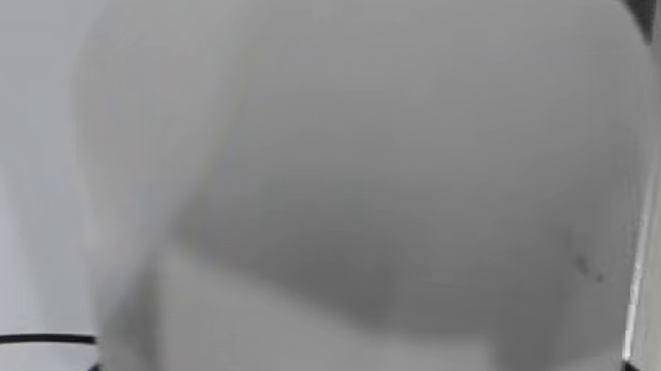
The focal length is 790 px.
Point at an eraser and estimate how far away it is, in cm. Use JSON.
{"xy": [363, 269], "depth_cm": 8.6}
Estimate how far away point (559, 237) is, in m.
0.085
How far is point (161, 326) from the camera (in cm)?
9.0
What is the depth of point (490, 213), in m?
0.083
